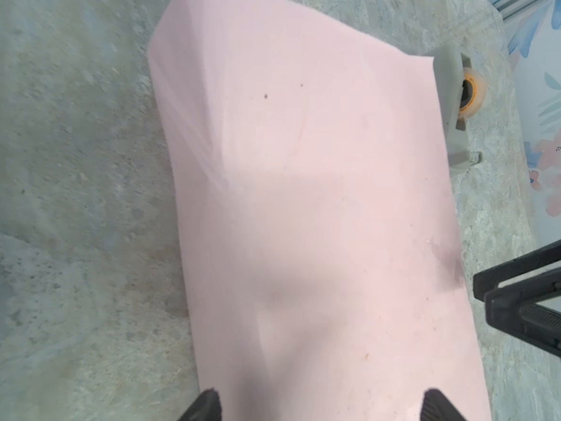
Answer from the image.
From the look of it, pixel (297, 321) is 12.6 cm from the camera.
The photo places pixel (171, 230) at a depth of 17.0 cm.
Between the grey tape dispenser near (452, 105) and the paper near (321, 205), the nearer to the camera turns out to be the paper.
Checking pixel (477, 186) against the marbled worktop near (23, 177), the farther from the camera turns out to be pixel (477, 186).
